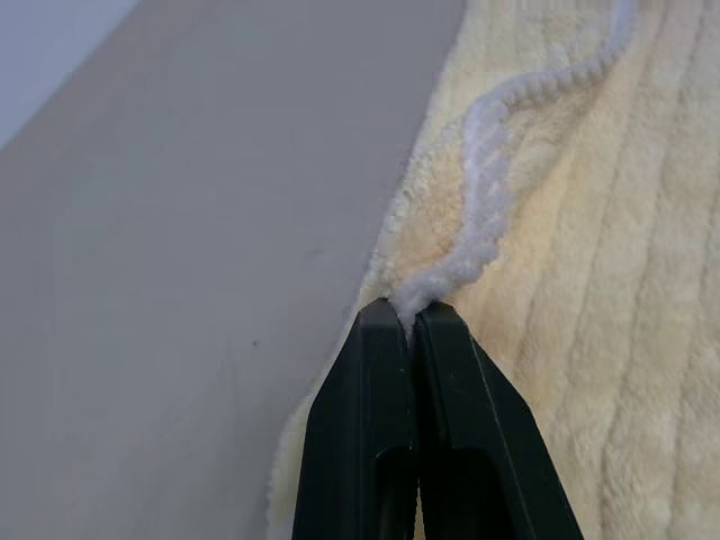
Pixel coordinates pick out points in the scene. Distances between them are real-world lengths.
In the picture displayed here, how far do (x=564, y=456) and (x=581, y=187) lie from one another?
0.228ft

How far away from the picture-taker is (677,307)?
10.3 cm

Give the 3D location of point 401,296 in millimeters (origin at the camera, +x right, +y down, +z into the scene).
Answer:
(8, 5, 83)

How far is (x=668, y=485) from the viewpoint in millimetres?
86

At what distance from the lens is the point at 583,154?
123 millimetres

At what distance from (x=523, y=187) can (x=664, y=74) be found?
65mm

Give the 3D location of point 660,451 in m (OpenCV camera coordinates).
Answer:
(0.062, 0.037, 0.090)

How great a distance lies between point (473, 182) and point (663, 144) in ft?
0.215

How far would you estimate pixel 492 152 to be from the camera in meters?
0.105

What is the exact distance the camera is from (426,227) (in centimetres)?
9.6

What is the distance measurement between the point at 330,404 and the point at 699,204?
0.110 metres

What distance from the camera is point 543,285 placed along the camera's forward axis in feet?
0.360

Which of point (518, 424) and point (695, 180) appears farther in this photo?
point (695, 180)

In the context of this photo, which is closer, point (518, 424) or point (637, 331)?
point (518, 424)

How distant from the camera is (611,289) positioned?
108mm

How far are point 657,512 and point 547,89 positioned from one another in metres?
0.100

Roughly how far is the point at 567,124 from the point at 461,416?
95mm

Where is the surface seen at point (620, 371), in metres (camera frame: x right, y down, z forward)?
(0.059, 0.023, 0.099)

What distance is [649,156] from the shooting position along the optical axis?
0.122 meters

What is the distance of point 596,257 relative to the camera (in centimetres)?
11.2
